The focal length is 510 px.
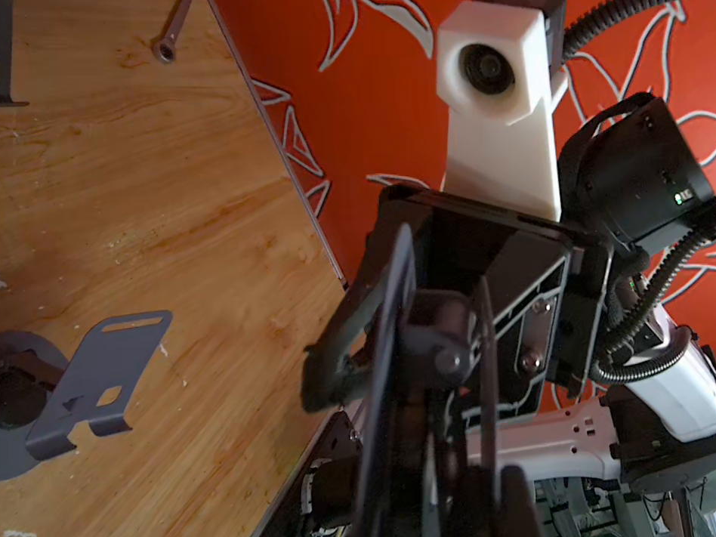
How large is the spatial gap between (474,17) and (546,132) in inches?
1.84

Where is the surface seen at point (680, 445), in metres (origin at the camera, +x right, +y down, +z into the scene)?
(0.283, 0.149, 0.412)

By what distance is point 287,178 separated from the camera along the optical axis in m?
0.743

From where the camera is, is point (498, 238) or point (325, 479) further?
point (325, 479)

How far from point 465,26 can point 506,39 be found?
0.016m

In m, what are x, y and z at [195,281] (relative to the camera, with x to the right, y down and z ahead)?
(-0.150, 0.007, 0.567)

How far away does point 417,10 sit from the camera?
0.678m

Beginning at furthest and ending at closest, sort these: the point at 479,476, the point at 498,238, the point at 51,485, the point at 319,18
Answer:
the point at 319,18 > the point at 51,485 > the point at 498,238 > the point at 479,476

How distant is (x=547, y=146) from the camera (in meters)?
0.178

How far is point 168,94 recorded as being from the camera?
0.601 m

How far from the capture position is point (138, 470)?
474 mm

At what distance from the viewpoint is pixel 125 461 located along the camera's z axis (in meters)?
0.468

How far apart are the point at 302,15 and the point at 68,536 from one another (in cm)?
60.8

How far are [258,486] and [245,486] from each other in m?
0.017

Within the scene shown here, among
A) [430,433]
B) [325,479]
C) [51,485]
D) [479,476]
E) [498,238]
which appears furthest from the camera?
[325,479]

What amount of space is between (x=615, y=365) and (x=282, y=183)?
1.739 feet

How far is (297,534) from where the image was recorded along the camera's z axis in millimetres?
585

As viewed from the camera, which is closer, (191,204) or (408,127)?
(191,204)

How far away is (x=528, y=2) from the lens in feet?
0.535

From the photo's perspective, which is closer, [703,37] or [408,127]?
[703,37]

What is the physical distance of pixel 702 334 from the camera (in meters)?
0.695

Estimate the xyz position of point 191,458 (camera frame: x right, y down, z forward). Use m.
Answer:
(-0.133, 0.150, 0.515)

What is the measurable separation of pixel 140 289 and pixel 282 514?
25.1 centimetres
